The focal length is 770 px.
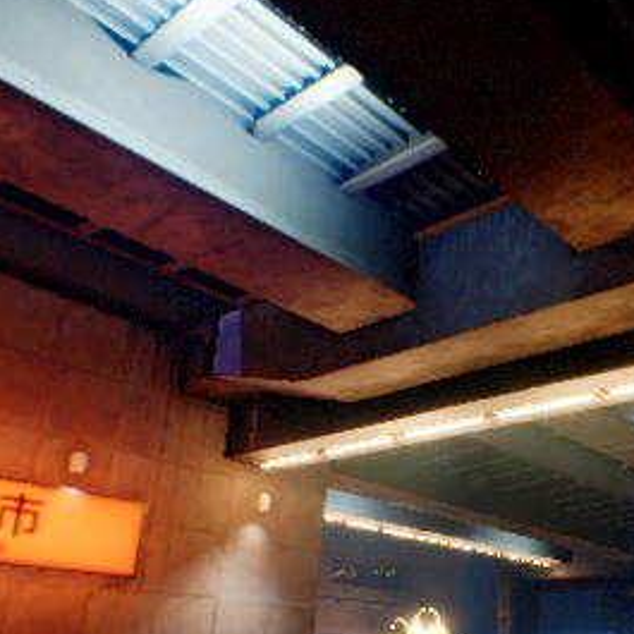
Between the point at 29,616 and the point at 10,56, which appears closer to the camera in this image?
the point at 10,56

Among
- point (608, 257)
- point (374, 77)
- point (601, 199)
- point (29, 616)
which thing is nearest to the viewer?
point (374, 77)

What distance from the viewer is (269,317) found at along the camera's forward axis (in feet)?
57.3

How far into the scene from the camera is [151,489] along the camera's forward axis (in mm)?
18225

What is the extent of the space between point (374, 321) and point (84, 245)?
757 centimetres

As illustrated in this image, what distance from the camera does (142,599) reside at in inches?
681

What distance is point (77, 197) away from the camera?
40.2 feet

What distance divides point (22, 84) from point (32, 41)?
0.60m

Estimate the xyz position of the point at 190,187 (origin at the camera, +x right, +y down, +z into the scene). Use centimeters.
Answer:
(-158, -167, 1158)

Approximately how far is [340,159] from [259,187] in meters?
1.55

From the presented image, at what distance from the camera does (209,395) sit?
19.6 meters

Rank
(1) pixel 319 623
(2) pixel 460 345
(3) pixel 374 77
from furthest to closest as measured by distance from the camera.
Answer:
(1) pixel 319 623, (2) pixel 460 345, (3) pixel 374 77

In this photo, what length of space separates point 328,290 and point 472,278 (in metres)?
2.52

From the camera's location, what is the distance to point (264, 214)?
12.1m

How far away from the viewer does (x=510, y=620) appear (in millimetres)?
46137

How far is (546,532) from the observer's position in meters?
34.2

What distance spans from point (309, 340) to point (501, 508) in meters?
19.3

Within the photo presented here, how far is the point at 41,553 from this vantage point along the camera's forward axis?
16188 millimetres

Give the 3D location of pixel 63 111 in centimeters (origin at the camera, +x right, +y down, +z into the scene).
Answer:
(-282, -232, 1054)

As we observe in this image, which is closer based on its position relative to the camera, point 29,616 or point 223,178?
point 223,178

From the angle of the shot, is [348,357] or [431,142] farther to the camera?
[348,357]

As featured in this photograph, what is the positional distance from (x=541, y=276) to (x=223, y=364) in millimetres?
8626

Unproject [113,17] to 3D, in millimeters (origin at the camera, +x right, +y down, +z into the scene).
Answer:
(-2372, -3659, 11320)
